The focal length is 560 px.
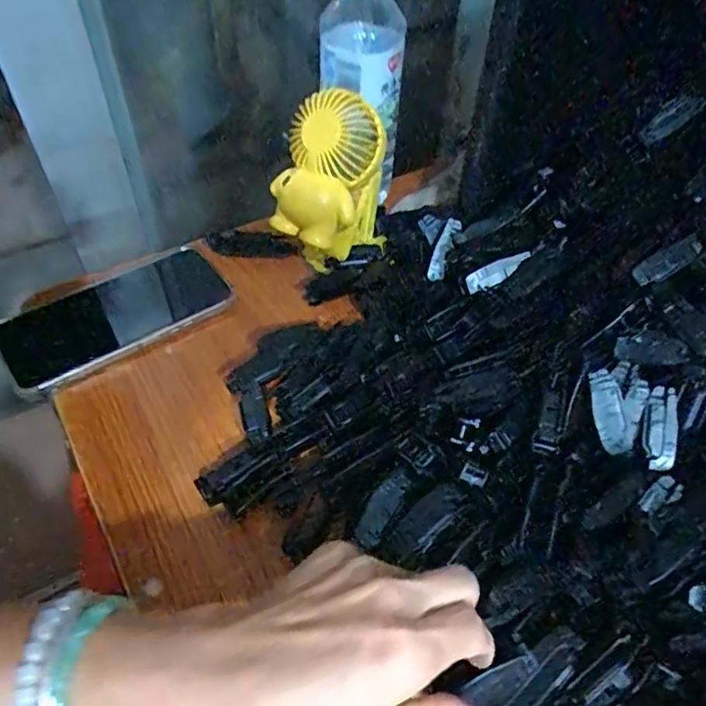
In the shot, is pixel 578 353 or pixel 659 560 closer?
pixel 659 560

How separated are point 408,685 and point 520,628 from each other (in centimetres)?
9.8

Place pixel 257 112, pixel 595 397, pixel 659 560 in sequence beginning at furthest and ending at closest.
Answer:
pixel 257 112 > pixel 595 397 > pixel 659 560

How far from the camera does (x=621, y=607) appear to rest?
0.872ft

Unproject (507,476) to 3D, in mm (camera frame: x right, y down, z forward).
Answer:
(84, 67, 307)

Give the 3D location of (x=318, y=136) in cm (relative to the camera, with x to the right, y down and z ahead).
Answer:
(-2.4, -14.9, 38.7)

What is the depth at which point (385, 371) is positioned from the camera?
1.215ft

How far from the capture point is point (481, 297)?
1.245ft

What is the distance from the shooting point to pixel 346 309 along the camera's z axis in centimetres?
45.2

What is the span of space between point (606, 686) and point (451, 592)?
0.090 metres

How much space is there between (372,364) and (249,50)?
0.344m

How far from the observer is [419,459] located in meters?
0.322

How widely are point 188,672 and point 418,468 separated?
0.527 feet

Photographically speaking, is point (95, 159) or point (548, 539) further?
point (95, 159)

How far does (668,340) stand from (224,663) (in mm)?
301

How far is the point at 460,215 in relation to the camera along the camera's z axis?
1.379ft

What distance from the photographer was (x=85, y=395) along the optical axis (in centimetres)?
39.6

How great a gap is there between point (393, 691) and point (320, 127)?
33.1cm

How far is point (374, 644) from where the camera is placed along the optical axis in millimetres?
196

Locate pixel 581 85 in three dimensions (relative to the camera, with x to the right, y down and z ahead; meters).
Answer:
(0.159, -0.186, 0.394)

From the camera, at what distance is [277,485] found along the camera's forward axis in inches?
13.19

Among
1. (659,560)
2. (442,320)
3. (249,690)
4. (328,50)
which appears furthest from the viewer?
(328,50)
